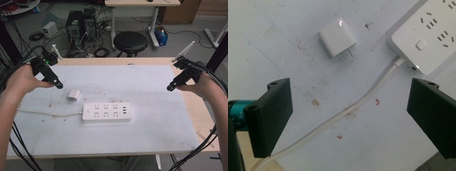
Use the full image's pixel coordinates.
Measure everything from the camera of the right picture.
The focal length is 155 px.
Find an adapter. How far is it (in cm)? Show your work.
Position in the image: (337, 36)
Endpoints: (328, 24), (345, 50)
Apparent size = √((345 − 328)² + (50 − 24)²) = 31 px
True size ≈ 4.9 cm
Distance from the camera = focal length × true size ÷ apparent size = 155 × 4.9 ÷ 31 = 24.5 cm
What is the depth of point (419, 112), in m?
0.10
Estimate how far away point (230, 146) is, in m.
0.05
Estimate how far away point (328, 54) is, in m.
0.28
